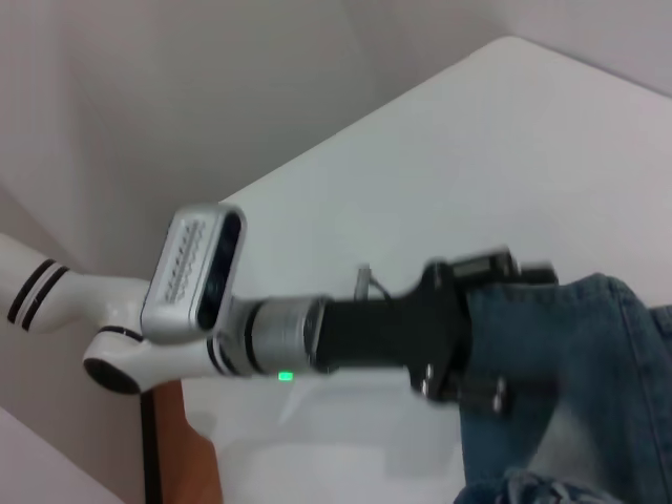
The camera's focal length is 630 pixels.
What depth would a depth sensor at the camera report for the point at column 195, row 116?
roughly 1.229 m

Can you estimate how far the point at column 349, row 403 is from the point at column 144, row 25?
roughly 0.829 m

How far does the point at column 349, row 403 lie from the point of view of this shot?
roughly 0.558 m

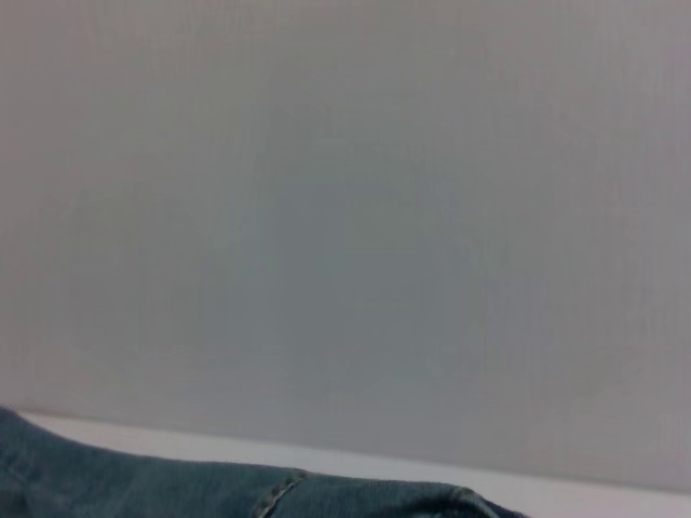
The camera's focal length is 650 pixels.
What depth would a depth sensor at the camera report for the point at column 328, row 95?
roughly 0.434 m

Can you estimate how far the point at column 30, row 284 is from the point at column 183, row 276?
roughly 0.187 m

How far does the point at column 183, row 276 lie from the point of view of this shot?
roughly 0.540 m

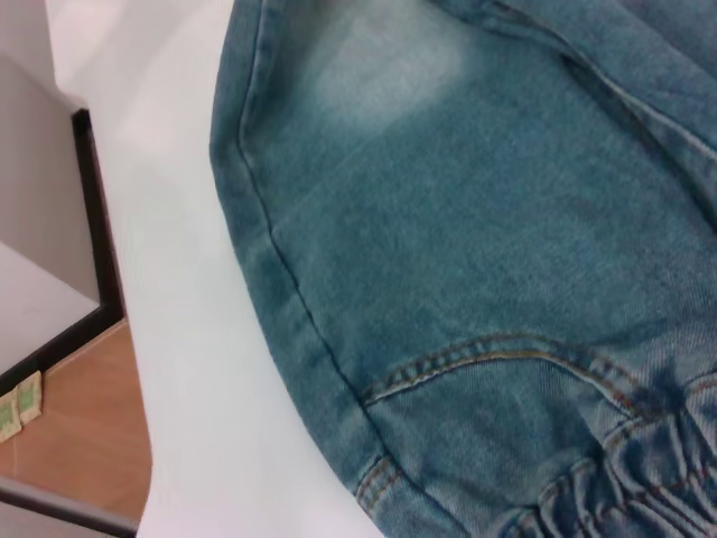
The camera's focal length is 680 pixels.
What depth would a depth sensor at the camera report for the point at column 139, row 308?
roughly 0.383 m

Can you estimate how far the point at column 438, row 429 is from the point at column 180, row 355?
roughly 0.149 m

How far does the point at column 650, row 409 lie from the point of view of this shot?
roughly 0.240 m

